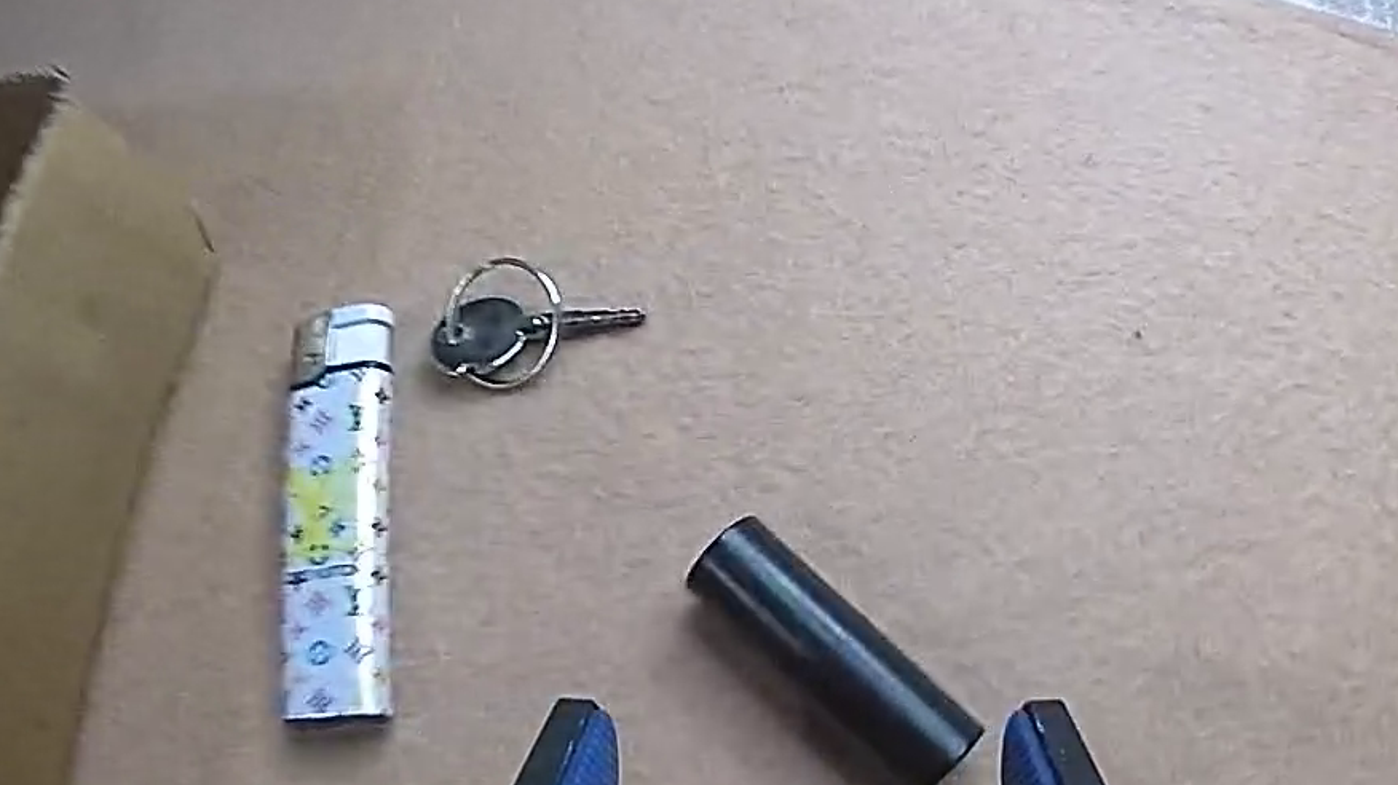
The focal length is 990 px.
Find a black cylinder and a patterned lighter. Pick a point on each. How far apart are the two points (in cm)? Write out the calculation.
Black cylinder: at (835, 661), depth ≈ 14.7 cm
Patterned lighter: at (337, 512), depth ≈ 16.6 cm
Difference across the image ≈ 9.3 cm
Depth difference = 16.6 − 14.7 = 1.9 cm
Distance = √(difference across the image² + depth difference²) = √(9.3² + 1.9²) = 9.5 cm
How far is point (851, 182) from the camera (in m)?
0.190
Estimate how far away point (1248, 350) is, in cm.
17.3
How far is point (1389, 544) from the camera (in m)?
0.159
